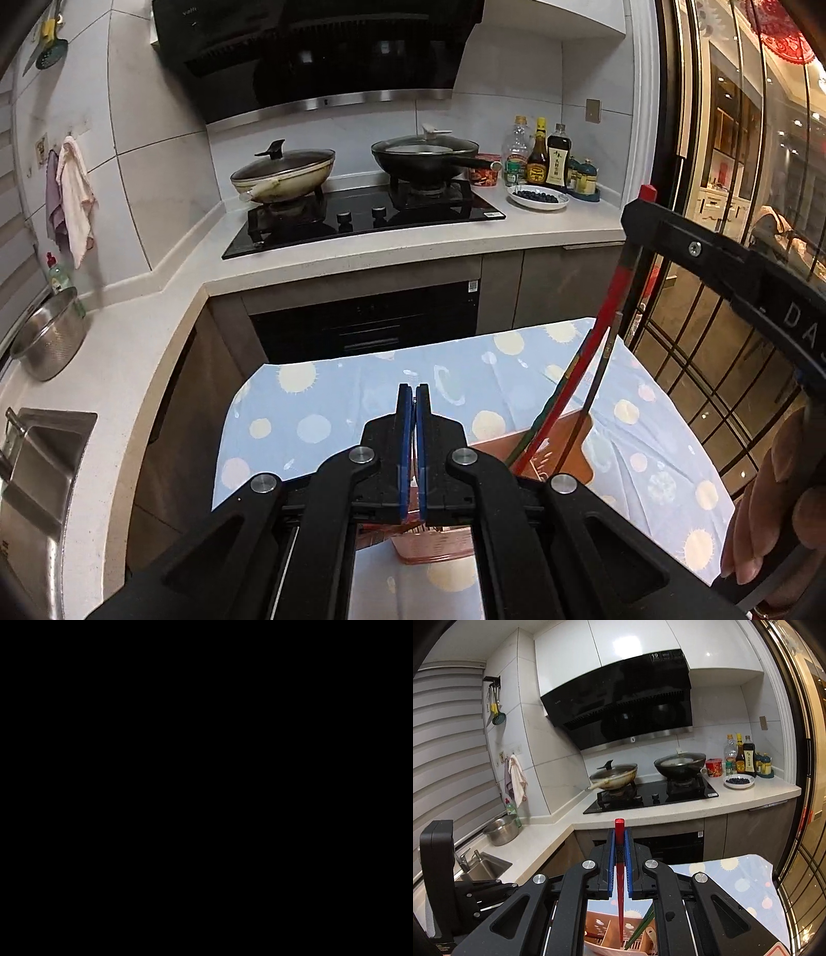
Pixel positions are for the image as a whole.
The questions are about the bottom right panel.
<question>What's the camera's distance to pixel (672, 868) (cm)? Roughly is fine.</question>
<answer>44 cm</answer>
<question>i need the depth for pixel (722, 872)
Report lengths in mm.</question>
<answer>357 mm</answer>
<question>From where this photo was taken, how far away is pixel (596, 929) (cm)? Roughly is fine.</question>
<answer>25 cm</answer>
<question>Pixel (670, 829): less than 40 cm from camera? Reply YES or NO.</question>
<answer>NO</answer>
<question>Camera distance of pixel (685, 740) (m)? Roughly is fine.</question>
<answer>1.08 m</answer>
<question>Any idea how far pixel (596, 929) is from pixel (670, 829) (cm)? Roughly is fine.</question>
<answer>56 cm</answer>
